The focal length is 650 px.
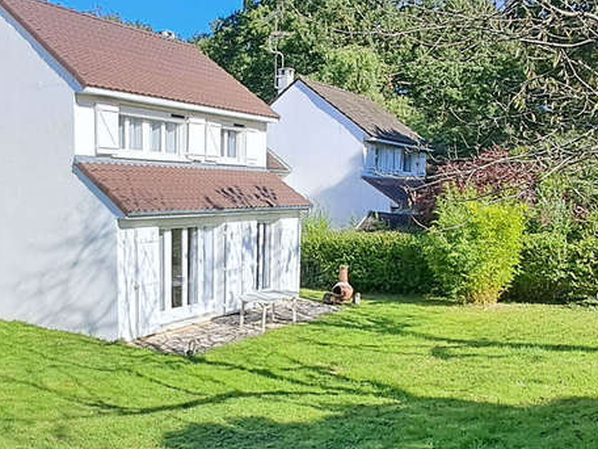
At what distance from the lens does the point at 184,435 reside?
7.88 m

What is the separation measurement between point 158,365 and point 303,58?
31.7 metres

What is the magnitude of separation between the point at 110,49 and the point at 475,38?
1244cm

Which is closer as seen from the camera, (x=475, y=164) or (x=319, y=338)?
(x=475, y=164)

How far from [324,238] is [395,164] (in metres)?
12.3

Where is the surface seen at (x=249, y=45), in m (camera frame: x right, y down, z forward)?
(-3.43, -11.40, 43.29)

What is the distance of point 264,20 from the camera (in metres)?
40.5

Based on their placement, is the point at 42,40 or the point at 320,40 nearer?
the point at 42,40

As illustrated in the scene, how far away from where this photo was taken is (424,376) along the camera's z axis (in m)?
10.6

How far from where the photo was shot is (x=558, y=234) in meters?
18.7

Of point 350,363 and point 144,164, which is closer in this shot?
point 350,363

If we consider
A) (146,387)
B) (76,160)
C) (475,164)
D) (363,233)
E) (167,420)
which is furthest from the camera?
(363,233)

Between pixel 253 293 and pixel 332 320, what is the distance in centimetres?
210

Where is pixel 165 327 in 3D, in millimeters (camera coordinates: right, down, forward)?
(-3098, 2383, 14559)

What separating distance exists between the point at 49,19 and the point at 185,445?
40.6ft

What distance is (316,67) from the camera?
40.3 m

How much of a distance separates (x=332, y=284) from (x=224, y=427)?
13794 millimetres

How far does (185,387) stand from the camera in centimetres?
1024

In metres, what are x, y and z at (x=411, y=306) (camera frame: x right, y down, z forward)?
(2.97, 2.30, 18.08)

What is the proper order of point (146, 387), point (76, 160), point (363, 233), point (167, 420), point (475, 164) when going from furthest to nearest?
point (363, 233) → point (76, 160) → point (146, 387) → point (167, 420) → point (475, 164)

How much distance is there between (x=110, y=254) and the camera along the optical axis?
13.3m

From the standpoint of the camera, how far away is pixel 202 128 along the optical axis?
57.7ft

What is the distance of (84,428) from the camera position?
812 centimetres
